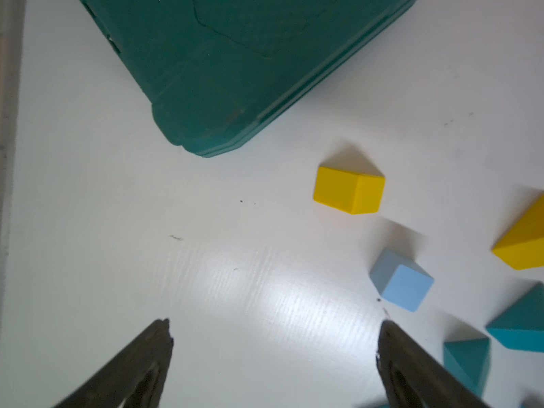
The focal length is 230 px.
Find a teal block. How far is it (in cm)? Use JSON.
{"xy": [532, 326], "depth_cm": 18.0}
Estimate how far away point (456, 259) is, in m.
0.194
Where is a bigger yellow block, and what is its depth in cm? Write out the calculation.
Location: (351, 191)
Opposite edges: (315, 187), (381, 197)
Size in pixels = √((381 - 315)² + (197 - 187)²) = 67 px
Actual size ≈ 5.2 cm
Distance from the camera = focal length × actual size / size in pixels = 230 × 5.2 / 67 = 17.9 cm
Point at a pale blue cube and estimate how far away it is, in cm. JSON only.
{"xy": [403, 282], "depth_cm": 17.0}
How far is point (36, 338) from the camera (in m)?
0.250
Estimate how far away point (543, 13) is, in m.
0.156
